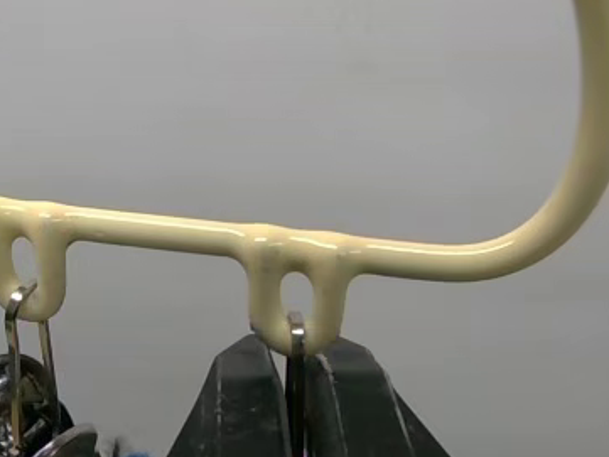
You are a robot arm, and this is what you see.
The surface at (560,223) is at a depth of 8.4 cm.
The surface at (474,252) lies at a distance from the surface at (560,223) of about 1.1 cm.
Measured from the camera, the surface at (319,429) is 7.8 cm away.
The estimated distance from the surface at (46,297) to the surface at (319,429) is 5.0 cm.
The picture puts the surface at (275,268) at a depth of 9.1 cm.
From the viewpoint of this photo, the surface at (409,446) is 7.2 cm away.
